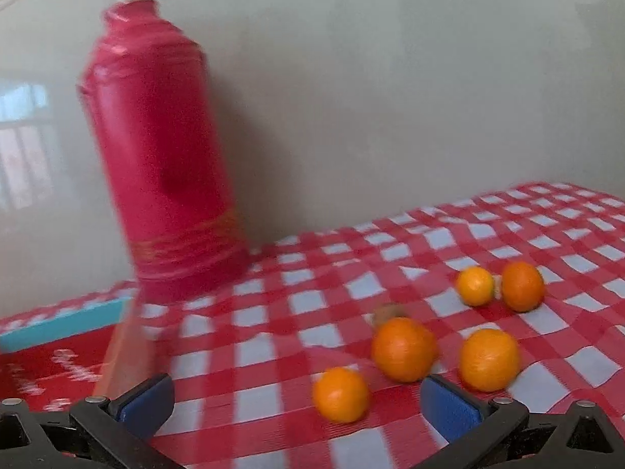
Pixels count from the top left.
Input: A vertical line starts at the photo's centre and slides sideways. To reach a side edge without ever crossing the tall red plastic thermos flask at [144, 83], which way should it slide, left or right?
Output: right
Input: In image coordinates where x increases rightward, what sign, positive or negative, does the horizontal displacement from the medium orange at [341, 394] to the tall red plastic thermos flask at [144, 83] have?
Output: negative
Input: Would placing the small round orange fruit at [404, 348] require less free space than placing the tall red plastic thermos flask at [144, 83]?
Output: yes
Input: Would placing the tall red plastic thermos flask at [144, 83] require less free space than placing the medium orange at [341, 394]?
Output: no
